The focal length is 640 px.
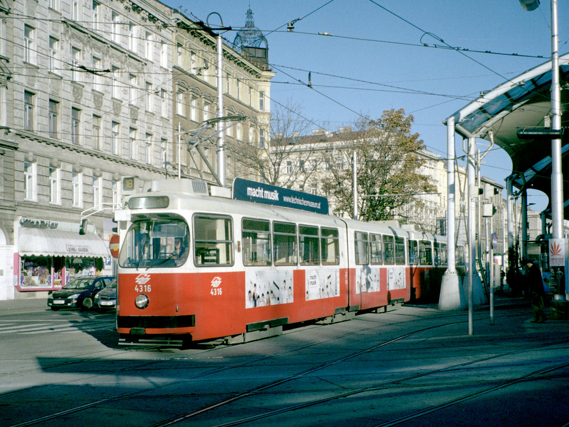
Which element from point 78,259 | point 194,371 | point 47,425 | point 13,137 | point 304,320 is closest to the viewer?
point 47,425

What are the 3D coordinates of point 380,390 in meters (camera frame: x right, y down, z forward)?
(1.21, 2.22, 7.98)

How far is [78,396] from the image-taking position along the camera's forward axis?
7.85 m

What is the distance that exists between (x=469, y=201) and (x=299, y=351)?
6.84m

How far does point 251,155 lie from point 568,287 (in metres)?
22.1

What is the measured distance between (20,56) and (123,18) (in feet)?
30.7

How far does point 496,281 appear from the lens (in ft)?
131

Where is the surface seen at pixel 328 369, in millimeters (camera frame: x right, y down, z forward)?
(675, 2390, 9819)

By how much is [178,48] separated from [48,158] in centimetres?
1549

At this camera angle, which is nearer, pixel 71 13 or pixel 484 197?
pixel 484 197

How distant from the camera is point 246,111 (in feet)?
170

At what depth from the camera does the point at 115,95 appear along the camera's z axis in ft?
129

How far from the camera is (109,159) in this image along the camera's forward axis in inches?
1515

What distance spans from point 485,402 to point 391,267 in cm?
1427

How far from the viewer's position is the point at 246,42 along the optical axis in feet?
180

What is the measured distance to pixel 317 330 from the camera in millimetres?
15545

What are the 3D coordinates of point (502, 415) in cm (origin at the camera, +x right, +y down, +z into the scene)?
(227, 209, 662)

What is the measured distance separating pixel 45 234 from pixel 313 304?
71.0ft

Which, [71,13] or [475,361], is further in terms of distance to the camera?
[71,13]

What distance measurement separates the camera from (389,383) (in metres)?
8.47

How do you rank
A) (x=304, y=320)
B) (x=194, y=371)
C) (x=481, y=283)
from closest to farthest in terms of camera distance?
(x=194, y=371) < (x=304, y=320) < (x=481, y=283)

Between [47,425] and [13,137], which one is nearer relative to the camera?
[47,425]

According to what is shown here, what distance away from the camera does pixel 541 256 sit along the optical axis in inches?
1079
